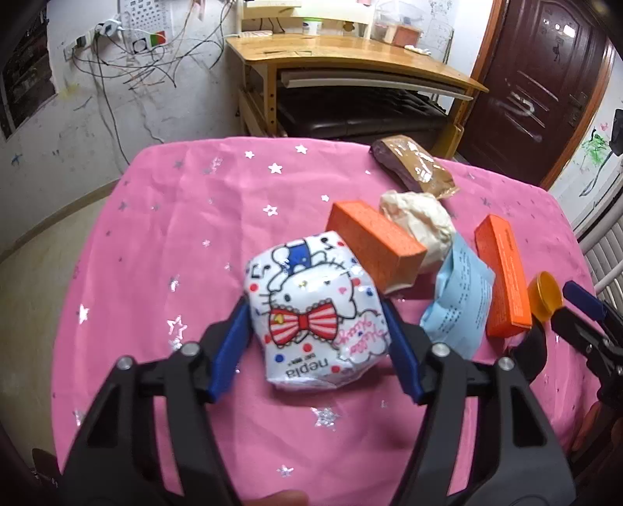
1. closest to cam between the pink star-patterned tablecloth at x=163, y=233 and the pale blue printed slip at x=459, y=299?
The pale blue printed slip.
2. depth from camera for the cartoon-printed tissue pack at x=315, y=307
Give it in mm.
About 100 millimetres.
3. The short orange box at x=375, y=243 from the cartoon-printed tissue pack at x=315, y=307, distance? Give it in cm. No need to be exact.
About 4 centimetres.
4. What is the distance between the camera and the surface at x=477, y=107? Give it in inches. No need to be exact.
About 50 inches.
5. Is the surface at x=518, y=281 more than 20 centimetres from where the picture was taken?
No.
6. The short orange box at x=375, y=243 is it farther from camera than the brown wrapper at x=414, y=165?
No.
